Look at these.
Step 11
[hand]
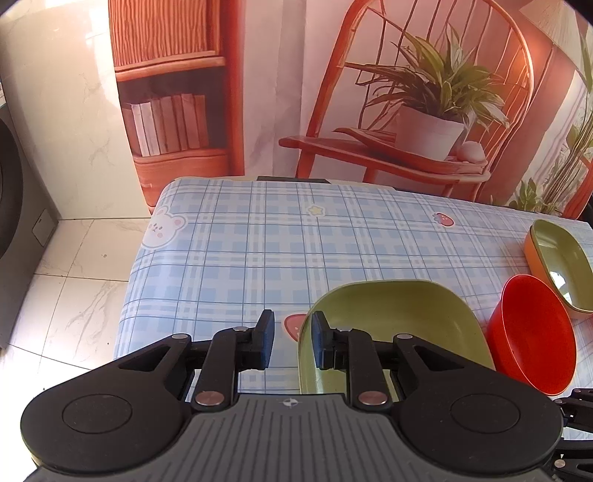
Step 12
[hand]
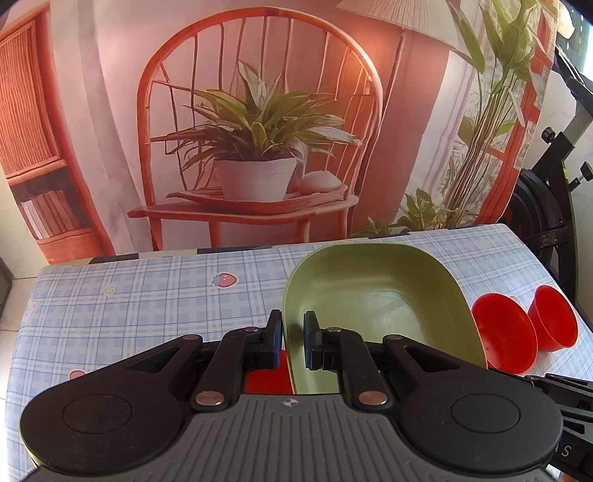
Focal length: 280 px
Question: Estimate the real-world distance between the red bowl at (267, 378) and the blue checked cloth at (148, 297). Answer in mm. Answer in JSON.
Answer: {"estimate_mm": 189}

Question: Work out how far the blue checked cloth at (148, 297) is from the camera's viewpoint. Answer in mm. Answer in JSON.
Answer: {"estimate_mm": 312}

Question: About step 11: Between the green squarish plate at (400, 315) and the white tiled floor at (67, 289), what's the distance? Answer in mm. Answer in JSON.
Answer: {"estimate_mm": 995}

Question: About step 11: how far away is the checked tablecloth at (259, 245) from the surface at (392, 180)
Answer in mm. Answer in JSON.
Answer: {"estimate_mm": 361}

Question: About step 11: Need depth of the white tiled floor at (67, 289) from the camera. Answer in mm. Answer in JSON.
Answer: {"estimate_mm": 710}

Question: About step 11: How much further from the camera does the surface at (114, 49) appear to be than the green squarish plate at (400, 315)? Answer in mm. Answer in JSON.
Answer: {"estimate_mm": 84}

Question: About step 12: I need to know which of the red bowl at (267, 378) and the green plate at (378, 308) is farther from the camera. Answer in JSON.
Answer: {"estimate": "red bowl"}

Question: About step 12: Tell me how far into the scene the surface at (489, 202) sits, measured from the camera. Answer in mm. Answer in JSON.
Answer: {"estimate_mm": 626}

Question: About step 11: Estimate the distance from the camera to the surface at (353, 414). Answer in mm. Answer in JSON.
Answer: {"estimate_mm": 54}

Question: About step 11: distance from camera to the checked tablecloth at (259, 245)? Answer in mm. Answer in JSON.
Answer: {"estimate_mm": 248}

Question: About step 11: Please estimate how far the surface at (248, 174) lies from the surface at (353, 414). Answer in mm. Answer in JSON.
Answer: {"estimate_mm": 474}

